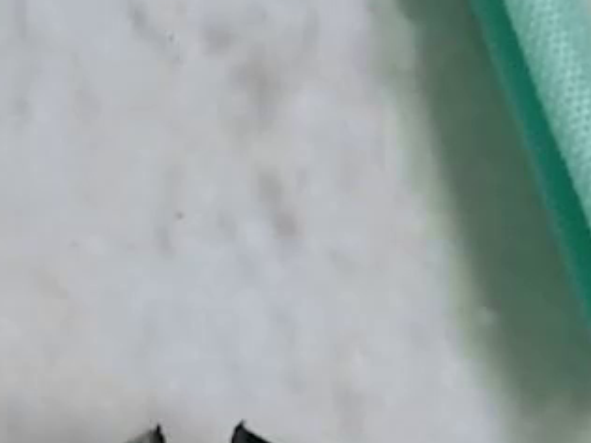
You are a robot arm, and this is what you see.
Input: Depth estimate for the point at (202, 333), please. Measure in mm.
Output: 184 mm
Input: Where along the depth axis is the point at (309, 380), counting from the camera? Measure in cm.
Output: 18.1 cm
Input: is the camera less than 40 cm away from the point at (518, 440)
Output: yep
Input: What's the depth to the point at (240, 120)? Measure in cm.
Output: 19.8 cm
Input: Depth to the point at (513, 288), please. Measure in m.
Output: 0.187 m
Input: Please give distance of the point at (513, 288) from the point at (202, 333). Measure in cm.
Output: 6.8 cm
